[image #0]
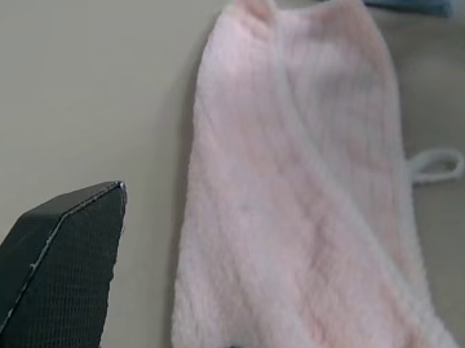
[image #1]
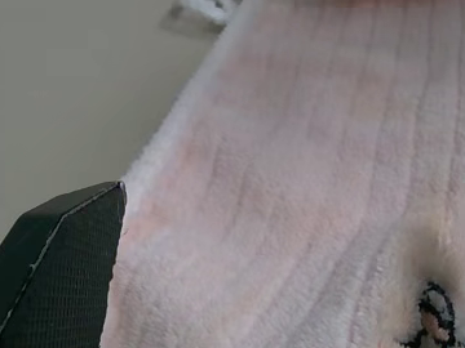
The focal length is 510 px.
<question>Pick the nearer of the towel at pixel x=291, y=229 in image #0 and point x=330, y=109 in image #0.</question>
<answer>towel at pixel x=291, y=229 in image #0</answer>
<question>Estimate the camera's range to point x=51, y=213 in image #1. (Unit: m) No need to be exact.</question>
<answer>0.08</answer>
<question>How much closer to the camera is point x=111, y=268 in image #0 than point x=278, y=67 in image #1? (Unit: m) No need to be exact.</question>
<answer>0.10</answer>
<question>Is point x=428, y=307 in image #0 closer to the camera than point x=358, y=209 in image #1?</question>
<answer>No.</answer>
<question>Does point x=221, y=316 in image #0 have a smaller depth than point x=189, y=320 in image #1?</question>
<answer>No.</answer>
